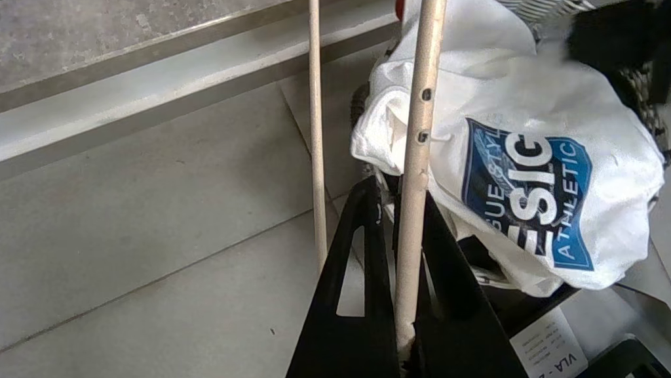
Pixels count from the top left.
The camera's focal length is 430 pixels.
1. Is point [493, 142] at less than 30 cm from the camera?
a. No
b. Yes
a
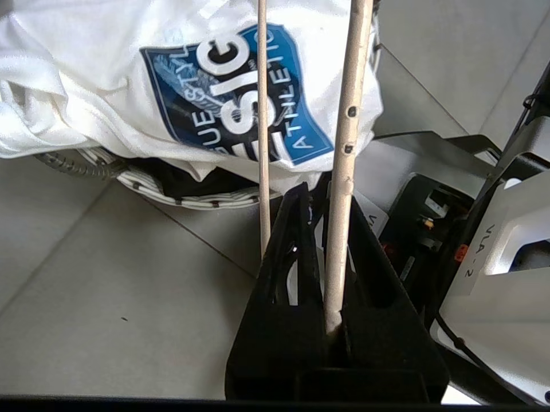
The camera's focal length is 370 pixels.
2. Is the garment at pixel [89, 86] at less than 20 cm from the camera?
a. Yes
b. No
b
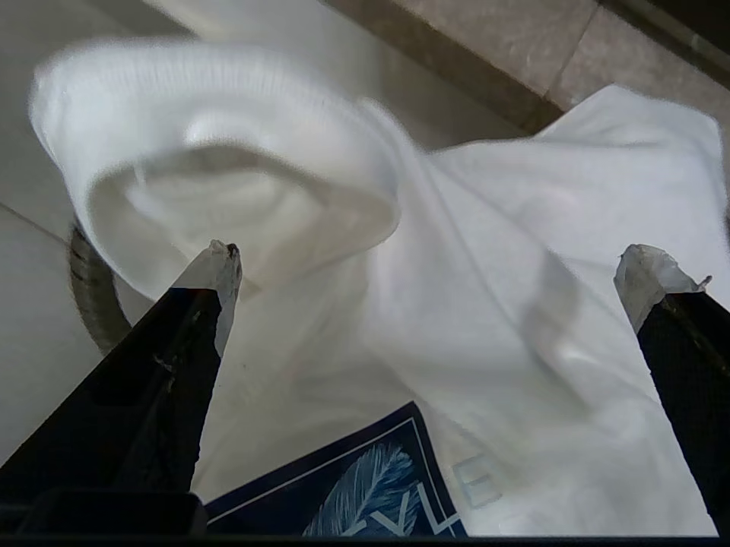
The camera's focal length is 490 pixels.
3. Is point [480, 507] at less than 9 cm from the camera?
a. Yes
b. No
b
